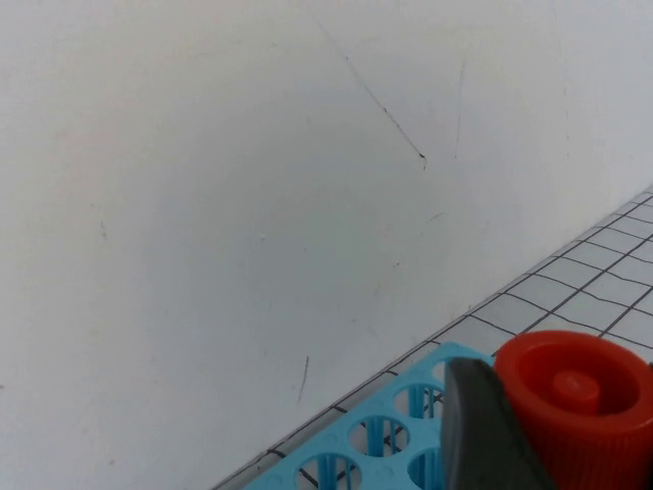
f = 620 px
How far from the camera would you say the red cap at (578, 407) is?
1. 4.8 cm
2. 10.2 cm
2
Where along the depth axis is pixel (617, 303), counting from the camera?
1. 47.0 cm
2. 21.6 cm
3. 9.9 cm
1
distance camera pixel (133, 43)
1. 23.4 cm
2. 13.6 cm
1
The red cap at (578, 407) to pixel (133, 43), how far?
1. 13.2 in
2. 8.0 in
2
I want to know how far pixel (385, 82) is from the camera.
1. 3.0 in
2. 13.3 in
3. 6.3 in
2
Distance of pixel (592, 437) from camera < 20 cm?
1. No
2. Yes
2
